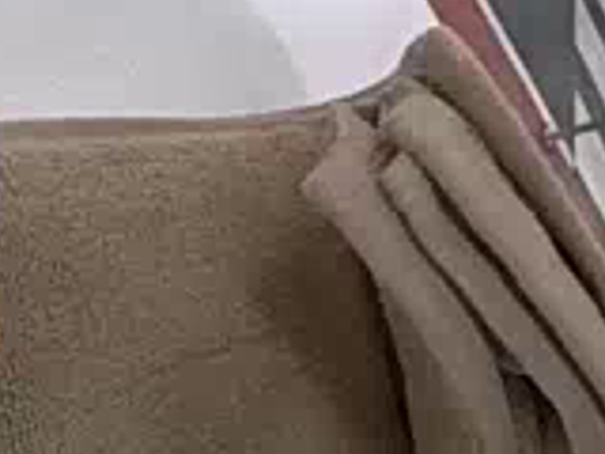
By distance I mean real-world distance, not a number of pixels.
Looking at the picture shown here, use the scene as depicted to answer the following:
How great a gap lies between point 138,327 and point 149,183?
43 millimetres

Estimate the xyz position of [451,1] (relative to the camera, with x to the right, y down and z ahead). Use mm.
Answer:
(540, -823, 2988)

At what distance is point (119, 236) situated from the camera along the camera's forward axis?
236mm

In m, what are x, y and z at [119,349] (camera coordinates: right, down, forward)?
(-0.052, 0.035, 0.232)

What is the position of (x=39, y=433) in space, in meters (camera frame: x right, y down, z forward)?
(-0.069, 0.054, 0.213)

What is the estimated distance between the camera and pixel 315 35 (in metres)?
0.40

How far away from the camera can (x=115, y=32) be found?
28.6 cm

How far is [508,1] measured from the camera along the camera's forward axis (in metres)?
3.56

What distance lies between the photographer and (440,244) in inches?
8.23

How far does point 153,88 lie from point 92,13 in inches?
1.36

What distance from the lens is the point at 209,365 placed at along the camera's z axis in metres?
0.26

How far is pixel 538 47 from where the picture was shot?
3.79 metres

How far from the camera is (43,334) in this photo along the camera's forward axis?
0.22m

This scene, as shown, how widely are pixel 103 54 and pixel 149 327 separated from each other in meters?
0.10

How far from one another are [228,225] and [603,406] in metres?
0.12

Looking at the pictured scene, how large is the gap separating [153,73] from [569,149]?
3764 mm

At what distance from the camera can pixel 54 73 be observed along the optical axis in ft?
0.85
